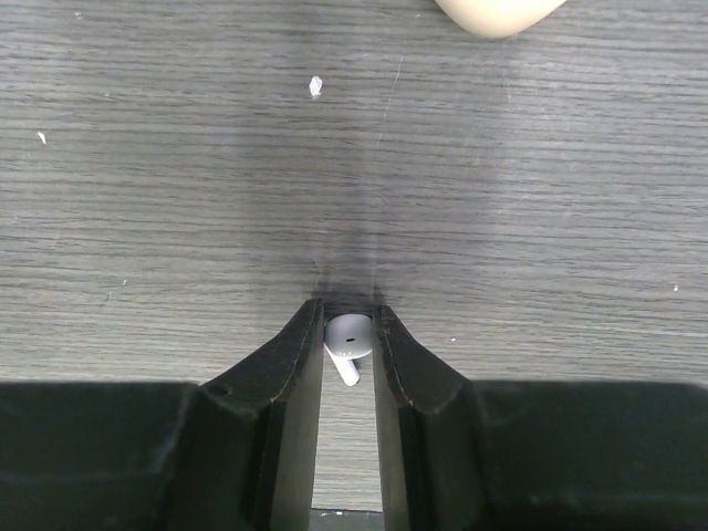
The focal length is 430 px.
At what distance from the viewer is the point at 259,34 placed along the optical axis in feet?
0.359

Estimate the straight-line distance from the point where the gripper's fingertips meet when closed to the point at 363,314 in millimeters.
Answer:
6

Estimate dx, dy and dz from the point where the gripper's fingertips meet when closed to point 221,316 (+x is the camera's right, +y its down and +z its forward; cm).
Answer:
(-4.4, 0.0, 0.3)

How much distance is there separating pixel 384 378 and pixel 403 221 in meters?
0.060

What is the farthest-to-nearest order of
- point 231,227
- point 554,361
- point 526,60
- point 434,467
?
point 554,361
point 231,227
point 526,60
point 434,467

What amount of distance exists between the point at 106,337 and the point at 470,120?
146 mm

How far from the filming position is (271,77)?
0.375 feet

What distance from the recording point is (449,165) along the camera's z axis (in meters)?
0.125

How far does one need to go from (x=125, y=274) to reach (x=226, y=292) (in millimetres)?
34

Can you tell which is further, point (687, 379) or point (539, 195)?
point (687, 379)

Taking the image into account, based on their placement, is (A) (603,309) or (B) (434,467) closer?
(B) (434,467)

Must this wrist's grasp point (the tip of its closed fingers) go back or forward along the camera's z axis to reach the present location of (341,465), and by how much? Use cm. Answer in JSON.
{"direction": "forward", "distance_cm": 4.2}

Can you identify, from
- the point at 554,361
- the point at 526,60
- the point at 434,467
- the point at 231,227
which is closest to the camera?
the point at 434,467

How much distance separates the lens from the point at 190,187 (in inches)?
5.10

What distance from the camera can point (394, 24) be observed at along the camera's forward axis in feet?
0.354

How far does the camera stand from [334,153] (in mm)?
124

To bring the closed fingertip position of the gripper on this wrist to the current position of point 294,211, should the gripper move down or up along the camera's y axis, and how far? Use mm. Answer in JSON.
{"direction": "up", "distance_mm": 34}

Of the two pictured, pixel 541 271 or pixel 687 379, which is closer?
pixel 541 271

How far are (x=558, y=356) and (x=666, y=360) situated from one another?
0.134ft

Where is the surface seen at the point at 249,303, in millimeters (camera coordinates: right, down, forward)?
(-37, 13, 150)

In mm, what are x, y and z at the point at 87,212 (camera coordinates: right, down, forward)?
(-84, -16, 134)

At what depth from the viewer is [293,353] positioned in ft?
0.320

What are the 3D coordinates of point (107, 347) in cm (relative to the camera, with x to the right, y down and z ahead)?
(-9.3, 3.1, 16.0)

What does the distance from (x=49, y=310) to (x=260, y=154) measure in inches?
3.89

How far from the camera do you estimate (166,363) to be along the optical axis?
16.4 centimetres

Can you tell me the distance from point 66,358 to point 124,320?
3.3cm

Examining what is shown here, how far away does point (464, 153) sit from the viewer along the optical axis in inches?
4.85
